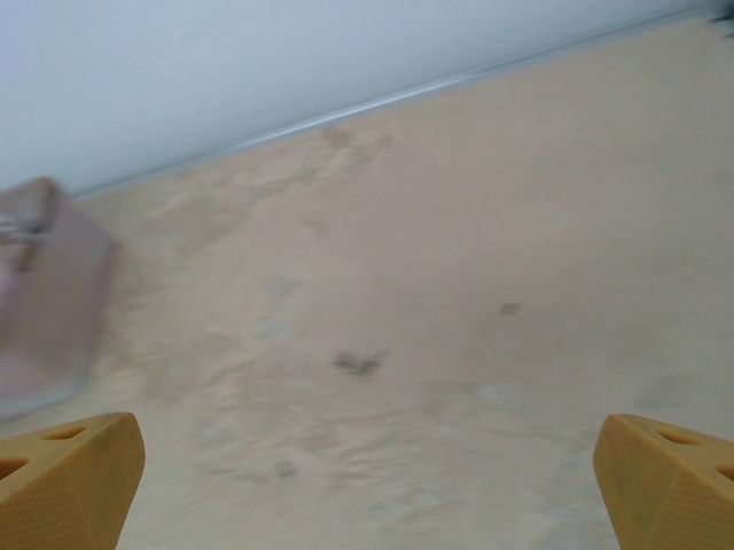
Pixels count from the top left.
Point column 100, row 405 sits thirty-three centimetres from the camera.
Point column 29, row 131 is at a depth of fifty-six centimetres.
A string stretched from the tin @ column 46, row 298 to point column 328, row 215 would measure twenty-two centimetres.
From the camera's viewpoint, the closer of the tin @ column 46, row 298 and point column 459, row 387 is point column 459, row 387.
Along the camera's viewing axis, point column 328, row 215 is thirty-seven centimetres out.
